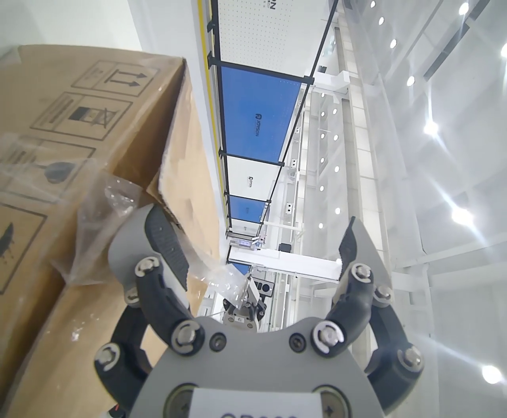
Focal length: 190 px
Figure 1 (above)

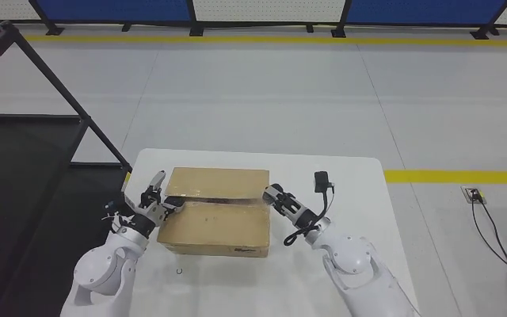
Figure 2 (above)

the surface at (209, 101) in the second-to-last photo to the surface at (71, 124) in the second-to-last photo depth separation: 2.191 metres
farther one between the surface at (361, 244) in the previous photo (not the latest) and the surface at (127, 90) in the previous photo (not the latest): the surface at (127, 90) in the previous photo (not the latest)
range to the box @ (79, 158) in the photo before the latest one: 0.087 metres
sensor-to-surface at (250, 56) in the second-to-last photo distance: 1.953 metres
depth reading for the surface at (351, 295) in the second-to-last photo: 0.072 metres
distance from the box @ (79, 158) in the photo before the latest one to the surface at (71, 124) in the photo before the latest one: 0.028 metres
